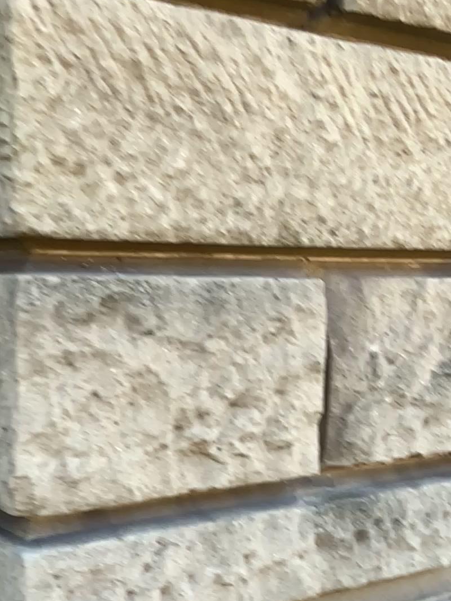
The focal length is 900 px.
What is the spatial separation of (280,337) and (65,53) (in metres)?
0.73

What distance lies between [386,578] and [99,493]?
92 centimetres

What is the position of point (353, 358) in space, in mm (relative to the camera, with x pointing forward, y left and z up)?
(2119, -296, -135)

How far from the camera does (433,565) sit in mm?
2367

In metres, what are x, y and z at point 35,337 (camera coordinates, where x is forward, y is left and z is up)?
(1.56, 0.33, -0.06)

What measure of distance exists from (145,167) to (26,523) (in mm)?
712

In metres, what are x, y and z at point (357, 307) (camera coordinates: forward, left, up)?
(2.14, -0.31, -0.02)

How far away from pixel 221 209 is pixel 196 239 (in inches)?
3.3

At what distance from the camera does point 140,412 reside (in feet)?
5.66

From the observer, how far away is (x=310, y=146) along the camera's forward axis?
6.54 feet

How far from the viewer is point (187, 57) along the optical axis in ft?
5.84

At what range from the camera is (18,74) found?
1.55 meters

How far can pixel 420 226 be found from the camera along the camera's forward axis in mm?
2256

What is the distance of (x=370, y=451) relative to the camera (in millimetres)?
2161

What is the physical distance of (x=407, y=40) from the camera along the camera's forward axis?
2247 mm

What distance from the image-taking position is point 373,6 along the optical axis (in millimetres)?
2128

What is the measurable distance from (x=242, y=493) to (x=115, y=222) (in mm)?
657
